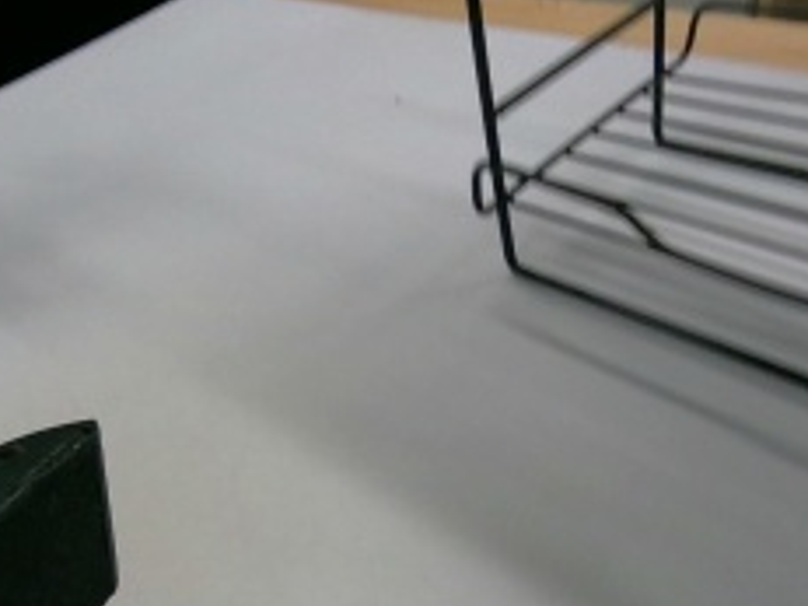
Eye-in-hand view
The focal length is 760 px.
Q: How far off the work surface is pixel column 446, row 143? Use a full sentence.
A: Relative to the work surface, the height of pixel column 446, row 143 is 0.0 cm.
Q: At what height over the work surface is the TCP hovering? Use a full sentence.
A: To bring its tips level with the work surface, the hand must descend 9.9 cm.
